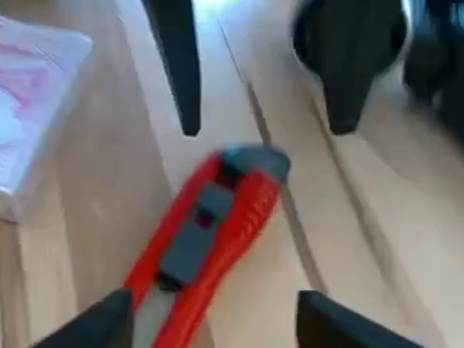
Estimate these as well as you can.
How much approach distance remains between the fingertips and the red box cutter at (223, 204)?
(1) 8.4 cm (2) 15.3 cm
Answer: 1
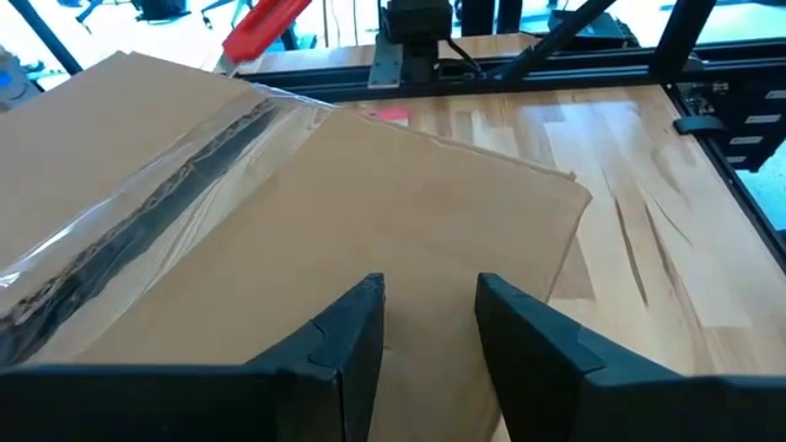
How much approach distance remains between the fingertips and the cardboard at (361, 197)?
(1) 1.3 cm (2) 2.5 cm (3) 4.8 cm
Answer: 3
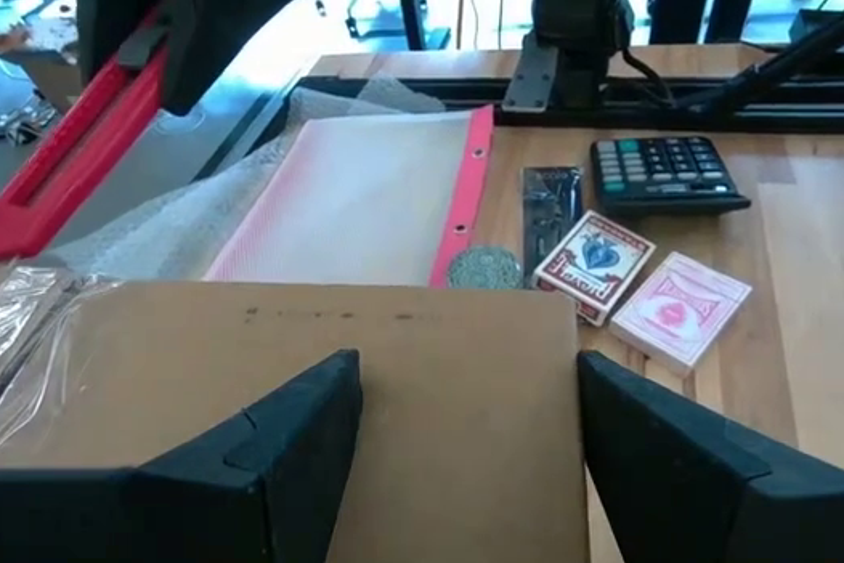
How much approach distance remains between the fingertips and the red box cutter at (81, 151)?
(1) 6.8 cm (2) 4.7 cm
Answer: 1
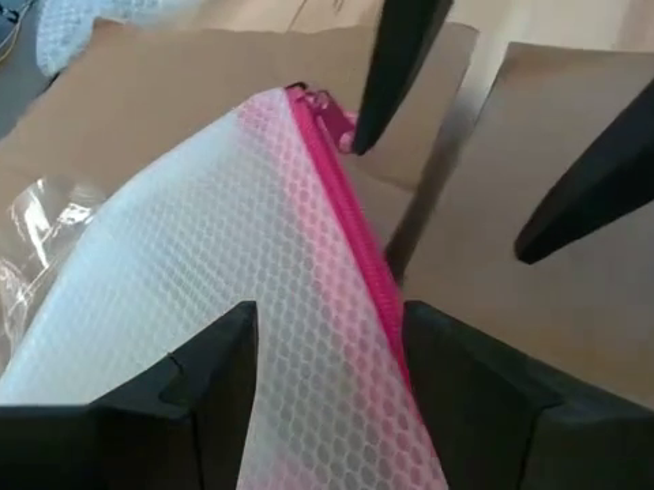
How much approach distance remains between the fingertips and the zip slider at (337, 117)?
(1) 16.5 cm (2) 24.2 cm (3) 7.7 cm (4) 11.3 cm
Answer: 3
